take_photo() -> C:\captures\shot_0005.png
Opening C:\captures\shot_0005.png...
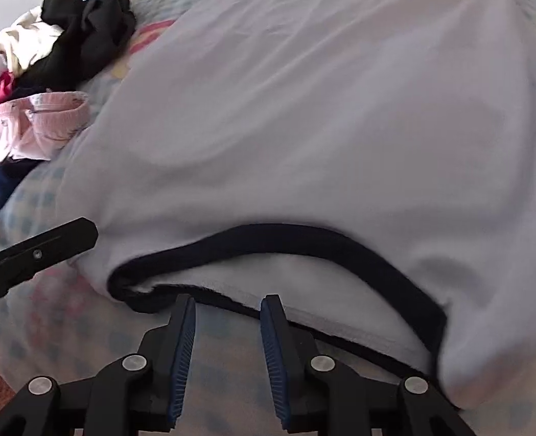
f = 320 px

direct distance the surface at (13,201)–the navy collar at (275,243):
11 inches.
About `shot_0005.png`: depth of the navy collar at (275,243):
6 inches.
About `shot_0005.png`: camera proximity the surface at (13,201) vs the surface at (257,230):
The surface at (257,230).
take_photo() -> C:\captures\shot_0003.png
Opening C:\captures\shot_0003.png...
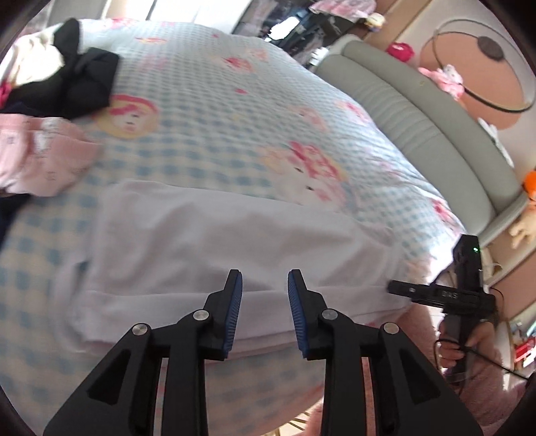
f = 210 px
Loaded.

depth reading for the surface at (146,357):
2 inches.
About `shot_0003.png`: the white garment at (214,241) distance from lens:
6 inches.
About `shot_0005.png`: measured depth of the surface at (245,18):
10 inches.
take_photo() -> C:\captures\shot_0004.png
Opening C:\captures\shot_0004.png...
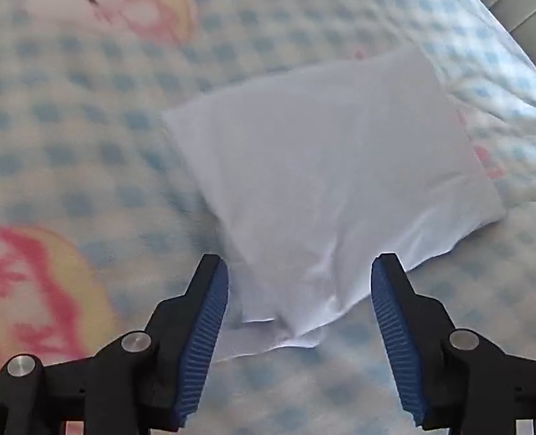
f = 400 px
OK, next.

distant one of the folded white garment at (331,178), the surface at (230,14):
The surface at (230,14).
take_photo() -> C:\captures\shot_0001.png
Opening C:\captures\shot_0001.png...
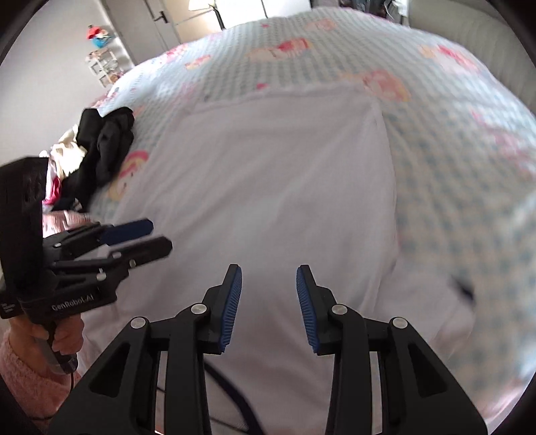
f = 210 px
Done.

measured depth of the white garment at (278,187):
9 inches.
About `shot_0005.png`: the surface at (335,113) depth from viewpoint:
6 inches.
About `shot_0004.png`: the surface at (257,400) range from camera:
8 inches.
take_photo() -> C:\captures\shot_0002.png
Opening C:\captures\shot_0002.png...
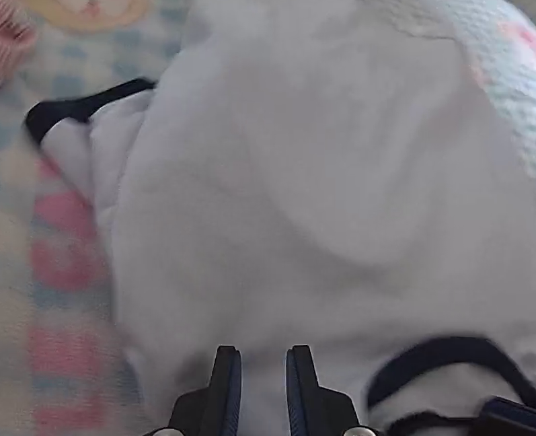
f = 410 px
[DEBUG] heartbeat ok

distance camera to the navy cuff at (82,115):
6 inches.
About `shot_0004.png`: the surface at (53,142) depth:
8 inches.
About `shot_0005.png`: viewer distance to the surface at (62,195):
8 inches.
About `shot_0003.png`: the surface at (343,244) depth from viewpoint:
9 inches.
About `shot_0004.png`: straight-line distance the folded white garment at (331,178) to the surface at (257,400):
6 inches.
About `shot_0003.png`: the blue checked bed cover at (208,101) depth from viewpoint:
13 inches.
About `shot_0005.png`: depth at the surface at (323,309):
5 inches.
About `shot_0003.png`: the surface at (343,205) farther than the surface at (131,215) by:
8 inches.
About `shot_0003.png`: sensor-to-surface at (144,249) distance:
5 inches.
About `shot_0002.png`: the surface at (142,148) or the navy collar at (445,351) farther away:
The navy collar at (445,351).
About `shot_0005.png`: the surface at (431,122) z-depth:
6 inches.
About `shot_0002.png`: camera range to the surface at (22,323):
4 inches.
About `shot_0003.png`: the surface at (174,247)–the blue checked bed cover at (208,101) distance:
13 inches.
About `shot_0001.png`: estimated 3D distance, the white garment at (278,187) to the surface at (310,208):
2 inches.
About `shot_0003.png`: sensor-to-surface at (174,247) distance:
5 inches.
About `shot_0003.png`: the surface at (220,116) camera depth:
13 inches.
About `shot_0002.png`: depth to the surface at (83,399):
4 inches.
